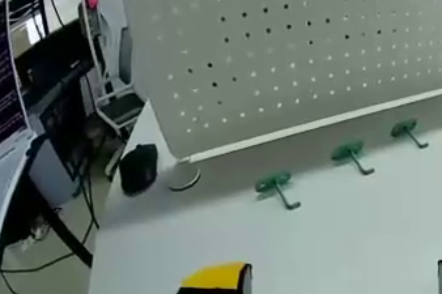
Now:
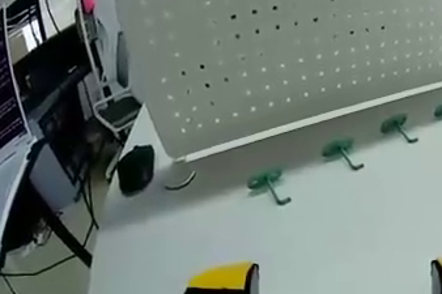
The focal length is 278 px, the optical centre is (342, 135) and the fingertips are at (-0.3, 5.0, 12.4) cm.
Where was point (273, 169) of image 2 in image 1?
[281, 171]
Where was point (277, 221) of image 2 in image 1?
[285, 225]
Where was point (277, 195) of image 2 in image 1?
[286, 199]
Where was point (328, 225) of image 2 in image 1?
[339, 230]
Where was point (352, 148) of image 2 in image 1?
[362, 152]
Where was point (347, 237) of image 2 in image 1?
[357, 242]
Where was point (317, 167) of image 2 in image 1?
[326, 171]
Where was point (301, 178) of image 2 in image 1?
[310, 181]
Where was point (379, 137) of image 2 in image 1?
[390, 142]
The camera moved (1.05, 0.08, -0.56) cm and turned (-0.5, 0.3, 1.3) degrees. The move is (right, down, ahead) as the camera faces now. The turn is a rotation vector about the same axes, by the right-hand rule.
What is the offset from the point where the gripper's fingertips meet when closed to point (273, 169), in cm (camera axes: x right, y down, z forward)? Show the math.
Same point in image 1: (281, 171)
Lens distortion: small
Without the rotation = (281, 171) rotated by (0.5, -0.3, -1.3) degrees = (280, 170)
Disparity in x = 280 - 273 = 7 px, too small to triangulate
Depth ~ 33.5 cm
Right of the camera ~ -8.6 cm
Down from the camera ~ 4.2 cm
From the fingertips = (right, down, depth) - fingertips = (-8.6, 4.2, 33.5) - (-0.3, 5.0, 12.4) = (-8.3, -0.8, 21.1) cm
Between the fingers? no
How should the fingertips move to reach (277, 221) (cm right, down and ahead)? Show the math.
Same point in image 1: (285, 225)
Lens distortion: small
Without the rotation = (285, 225) rotated by (0.5, -0.3, -1.3) degrees = (286, 224)
Disparity in x = 286 - 277 = 9 px, too small to triangulate
Depth ~ 26.8 cm
Right of the camera ~ -6.6 cm
Down from the camera ~ 8.8 cm
From the fingertips = (right, down, depth) - fingertips = (-6.6, 8.8, 26.8) - (-0.3, 5.0, 12.4) = (-6.3, 3.8, 14.4) cm
Between the fingers? no
